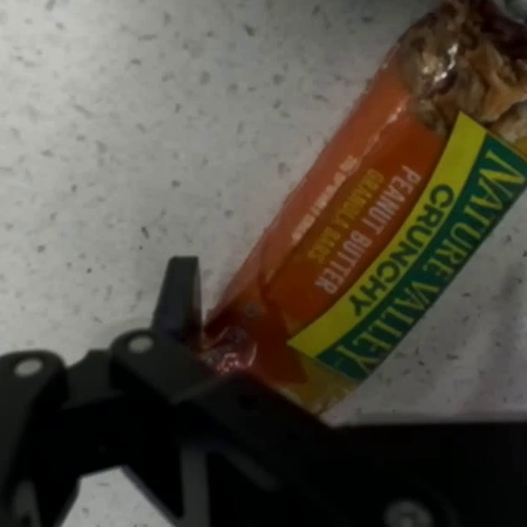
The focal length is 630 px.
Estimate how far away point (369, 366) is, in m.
0.158
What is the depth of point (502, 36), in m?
0.137
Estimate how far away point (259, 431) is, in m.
0.084
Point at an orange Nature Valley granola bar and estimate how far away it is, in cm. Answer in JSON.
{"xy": [474, 102], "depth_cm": 13.8}
